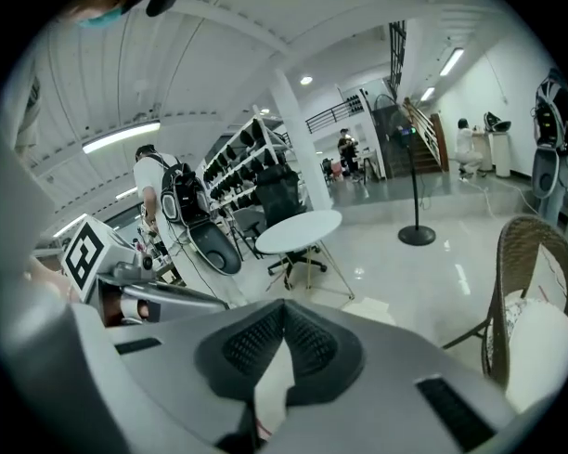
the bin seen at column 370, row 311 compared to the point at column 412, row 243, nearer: The bin seen at column 370, row 311
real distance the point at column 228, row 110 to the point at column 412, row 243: 3.6 m
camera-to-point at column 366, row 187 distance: 2.7 m
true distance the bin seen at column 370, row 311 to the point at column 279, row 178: 1.4 m
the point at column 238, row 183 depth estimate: 2.1 m
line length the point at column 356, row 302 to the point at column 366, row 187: 2.7 m
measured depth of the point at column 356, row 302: 0.9 m
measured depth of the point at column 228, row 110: 2.2 m
